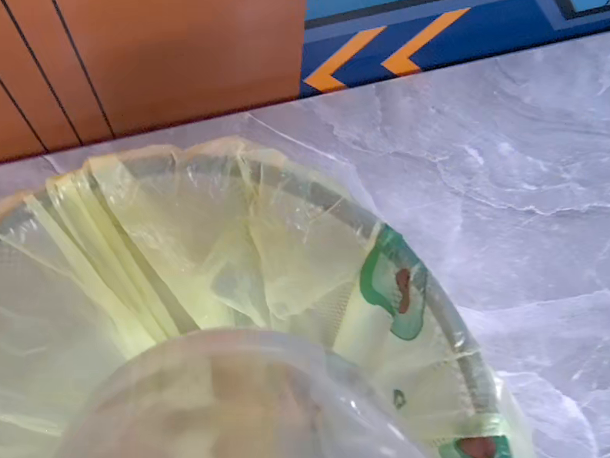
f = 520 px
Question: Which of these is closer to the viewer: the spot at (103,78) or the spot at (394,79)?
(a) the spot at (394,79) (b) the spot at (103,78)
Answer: b

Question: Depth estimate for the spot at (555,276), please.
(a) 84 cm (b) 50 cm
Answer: b

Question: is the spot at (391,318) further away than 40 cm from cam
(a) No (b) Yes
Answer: a

